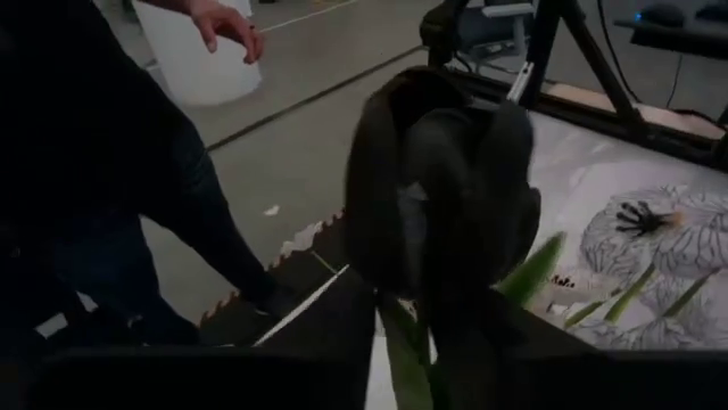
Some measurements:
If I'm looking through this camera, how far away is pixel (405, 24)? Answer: 3.88 metres
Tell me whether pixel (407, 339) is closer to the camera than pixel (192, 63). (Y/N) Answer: Y
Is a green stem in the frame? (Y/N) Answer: Y
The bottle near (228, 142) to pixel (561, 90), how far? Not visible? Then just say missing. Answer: missing
